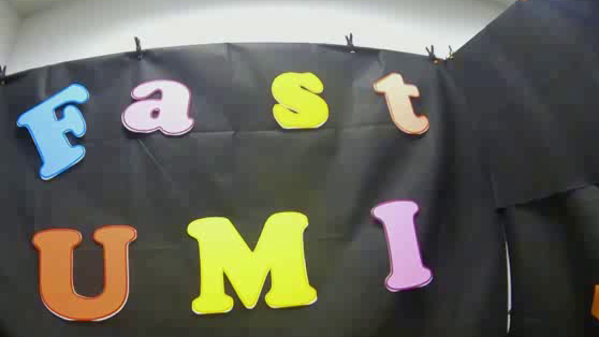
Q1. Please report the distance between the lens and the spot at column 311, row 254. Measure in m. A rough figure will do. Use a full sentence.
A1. The camera is separated from the spot at column 311, row 254 by 0.93m.

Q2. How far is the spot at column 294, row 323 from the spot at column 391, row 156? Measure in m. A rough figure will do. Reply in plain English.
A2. Straight-line distance, the spot at column 294, row 323 to the spot at column 391, row 156: 0.66m.

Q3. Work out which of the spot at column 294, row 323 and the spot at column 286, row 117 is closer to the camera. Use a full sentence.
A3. From the camera's viewpoint, the closer of the spot at column 294, row 323 and the spot at column 286, row 117 is the spot at column 294, row 323.

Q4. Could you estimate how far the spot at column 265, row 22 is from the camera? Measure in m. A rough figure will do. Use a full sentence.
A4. Seen from the camera, the spot at column 265, row 22 lies at a depth of 1.62m.

